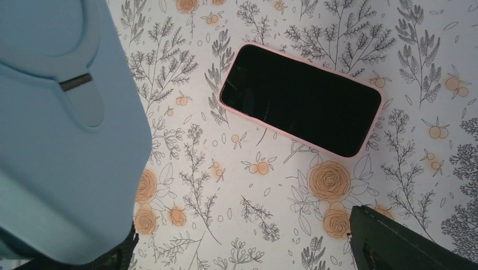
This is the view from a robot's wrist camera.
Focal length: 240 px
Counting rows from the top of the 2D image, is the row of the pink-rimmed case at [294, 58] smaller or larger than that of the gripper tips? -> smaller
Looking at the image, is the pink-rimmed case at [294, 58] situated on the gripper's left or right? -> right
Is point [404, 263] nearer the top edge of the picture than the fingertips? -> no
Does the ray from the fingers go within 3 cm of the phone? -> no
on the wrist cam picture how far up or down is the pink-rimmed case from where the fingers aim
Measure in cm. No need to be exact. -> up: 4 cm
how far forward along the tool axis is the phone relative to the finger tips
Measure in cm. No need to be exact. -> 15 cm
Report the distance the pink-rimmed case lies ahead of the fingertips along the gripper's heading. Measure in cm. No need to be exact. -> 19 cm
